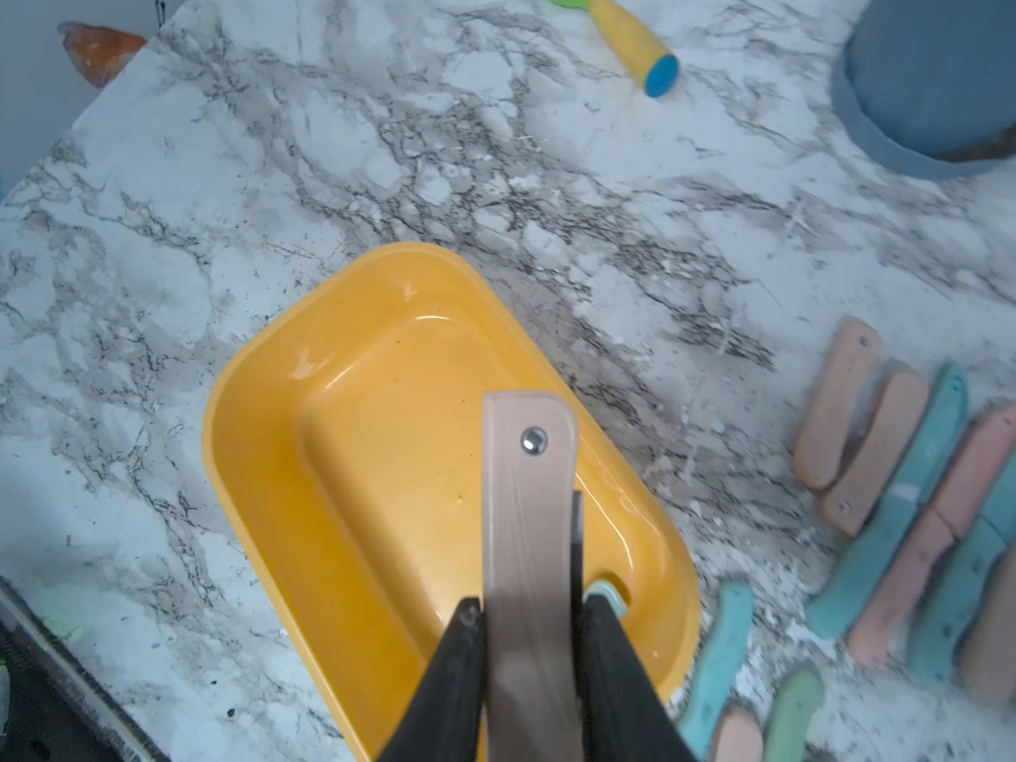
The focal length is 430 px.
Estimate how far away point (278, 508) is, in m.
0.233
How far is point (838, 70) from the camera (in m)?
0.302
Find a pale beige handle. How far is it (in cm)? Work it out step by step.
Position in the image: (858, 341)
Endpoints: (807, 485), (862, 322)
Size in pixels = sqrt((862 - 807)^2 + (485 - 322)^2) = 172 px
Physical size: about 10.3 cm
Depth = focal length * physical size / size in pixels = 430 * 10.3 / 172 = 25.8 cm
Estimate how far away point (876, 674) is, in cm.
23.3
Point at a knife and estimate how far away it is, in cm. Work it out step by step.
Position in the image: (836, 606)
Endpoints: (818, 636), (966, 380)
Size in pixels = sqrt((966 - 818)^2 + (636 - 380)^2) = 296 px
Physical size: about 16.7 cm
Depth = focal length * physical size / size in pixels = 430 * 16.7 / 296 = 24.3 cm
